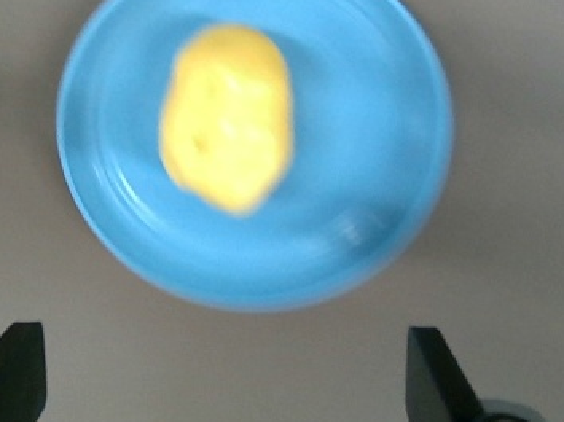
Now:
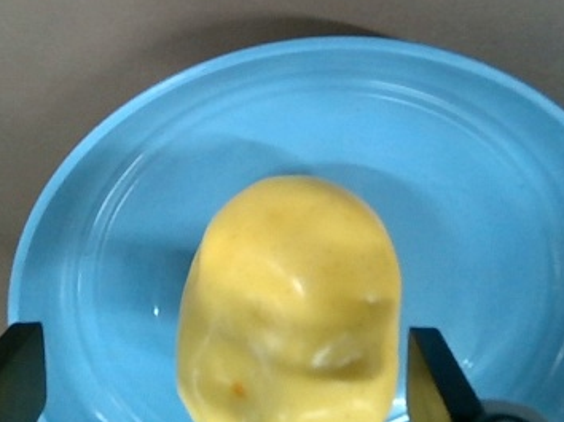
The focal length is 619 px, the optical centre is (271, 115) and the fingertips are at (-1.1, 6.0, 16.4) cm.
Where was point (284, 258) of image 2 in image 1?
[222, 62]
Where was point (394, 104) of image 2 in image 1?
out of view
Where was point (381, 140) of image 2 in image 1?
[281, 13]
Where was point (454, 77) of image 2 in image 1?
out of view
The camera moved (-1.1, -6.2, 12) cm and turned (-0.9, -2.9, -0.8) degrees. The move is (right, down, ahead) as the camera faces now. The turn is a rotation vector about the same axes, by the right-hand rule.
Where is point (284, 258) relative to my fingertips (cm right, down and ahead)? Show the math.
Same point in image 1: (222, 62)
Lens distortion: small
With the camera's turn undone = (222, 62) rotated by (0.9, 2.9, 0.8) degrees = (254, 52)
Disparity in y = 52 - 258 = -206 px
Pixels from centre = 52 - 115 = -63 px
Depth = (focal length * move down - pixels from centre * move ahead) / disparity = (619 * (-6.2) - (-63) * 12) / (-206) = (-3837.8 - (-756)) / (-206) = -3081.8 / (-206) = 15.0 cm
Right of the camera = (x - centre x) * depth / focal length = (284 - 271) * 15.0 / 619 = 0.3 cm
Down from the camera = (y - centre y) * depth / focal length = (258 - 115) * 15.0 / 619 = 3.5 cm
From the fingertips = (right, down, depth) - fingertips = (0.3, 3.5, 15.0) - (-1.1, 6.0, 16.4) = (1.4, -2.5, -1.4) cm
Is that point where the fingertips would close? no
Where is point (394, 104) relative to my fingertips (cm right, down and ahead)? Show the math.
Same point in image 1: out of view, so can't triangulate
Depth by eye ≈ 17.5 cm
Right of the camera = (x - centre x) * depth / focal length = (394 - 271) * 17.5 / 619 = 3.5 cm
Down from the camera = (y - centre y) * depth / focal length = (104 - 115) * 17.5 / 619 = -0.3 cm
From the fingertips = (right, down, depth) - fingertips = (3.5, -0.3, 17.5) - (-1.1, 6.0, 16.4) = (4.6, -6.3, 1.1) cm
Is that point where the fingertips would close? no
